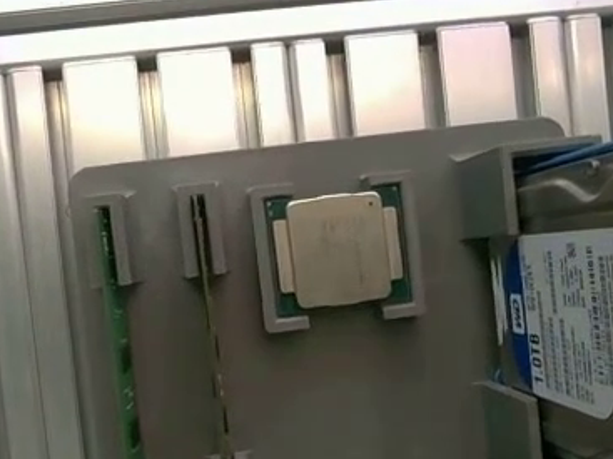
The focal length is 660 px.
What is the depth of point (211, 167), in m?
0.271
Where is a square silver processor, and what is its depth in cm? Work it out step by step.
Position in the image: (338, 237)
Edges: (332, 196), (345, 304)
Size in the image = sqrt((345 - 332)^2 + (304 - 196)^2) = 109 px
Actual size ≈ 4.3 cm
Depth = focal length * actual size / size in the image = 660 * 4.3 / 109 = 26.0 cm
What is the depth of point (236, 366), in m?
0.271
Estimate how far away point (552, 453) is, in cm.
23.6
